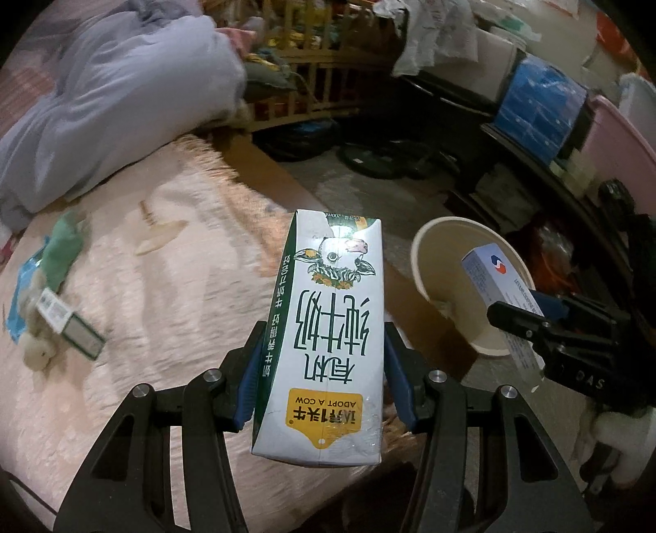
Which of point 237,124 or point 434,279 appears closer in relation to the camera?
point 237,124

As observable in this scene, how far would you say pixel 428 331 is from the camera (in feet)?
0.653

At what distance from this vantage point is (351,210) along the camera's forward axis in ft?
3.139

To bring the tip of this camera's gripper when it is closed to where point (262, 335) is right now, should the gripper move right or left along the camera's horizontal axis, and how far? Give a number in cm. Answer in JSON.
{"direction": "left", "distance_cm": 2.7}

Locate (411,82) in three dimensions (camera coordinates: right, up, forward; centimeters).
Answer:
(36.8, 78.7, 81.5)

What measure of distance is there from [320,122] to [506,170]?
84.3 centimetres

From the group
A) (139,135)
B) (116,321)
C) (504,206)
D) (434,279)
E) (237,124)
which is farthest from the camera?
(504,206)

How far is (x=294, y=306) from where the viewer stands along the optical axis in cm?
10.1

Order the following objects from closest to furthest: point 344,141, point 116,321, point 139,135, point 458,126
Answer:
point 116,321 < point 139,135 < point 458,126 < point 344,141

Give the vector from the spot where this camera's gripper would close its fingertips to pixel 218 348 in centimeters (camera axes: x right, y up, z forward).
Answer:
(-7.9, -2.5, 3.9)

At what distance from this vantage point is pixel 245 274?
20.6cm

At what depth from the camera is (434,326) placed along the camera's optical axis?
202mm

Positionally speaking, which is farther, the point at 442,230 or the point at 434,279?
the point at 434,279

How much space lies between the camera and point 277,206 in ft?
0.784

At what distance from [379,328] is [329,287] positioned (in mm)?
27

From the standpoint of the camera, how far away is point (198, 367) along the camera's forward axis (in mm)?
157

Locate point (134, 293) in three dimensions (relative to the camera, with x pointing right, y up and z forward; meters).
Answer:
(-0.187, -0.025, 0.195)

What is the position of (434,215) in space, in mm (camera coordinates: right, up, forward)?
(467, 225, 996)

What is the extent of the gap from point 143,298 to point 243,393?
0.187 m

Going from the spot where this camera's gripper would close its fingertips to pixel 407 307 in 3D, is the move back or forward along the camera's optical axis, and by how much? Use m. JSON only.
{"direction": "forward", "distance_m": 0.080}

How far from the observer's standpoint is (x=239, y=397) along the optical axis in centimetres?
7.0

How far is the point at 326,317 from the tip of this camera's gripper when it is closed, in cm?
3.4

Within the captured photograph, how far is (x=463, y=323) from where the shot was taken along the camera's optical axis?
539mm

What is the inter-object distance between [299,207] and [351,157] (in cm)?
97.6

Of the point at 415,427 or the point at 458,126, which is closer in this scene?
the point at 415,427
